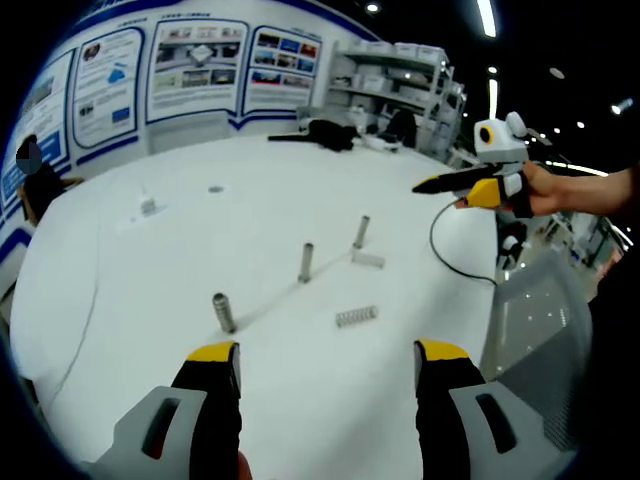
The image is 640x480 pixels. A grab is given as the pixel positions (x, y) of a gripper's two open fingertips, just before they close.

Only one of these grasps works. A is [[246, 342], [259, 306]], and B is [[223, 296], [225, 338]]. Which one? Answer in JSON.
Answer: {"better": "B", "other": "misses"}

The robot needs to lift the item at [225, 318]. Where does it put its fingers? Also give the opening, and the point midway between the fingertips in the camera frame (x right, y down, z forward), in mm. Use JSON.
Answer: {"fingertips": [[200, 311], [252, 321]], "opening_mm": 57, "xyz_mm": [-97, 71, 185]}

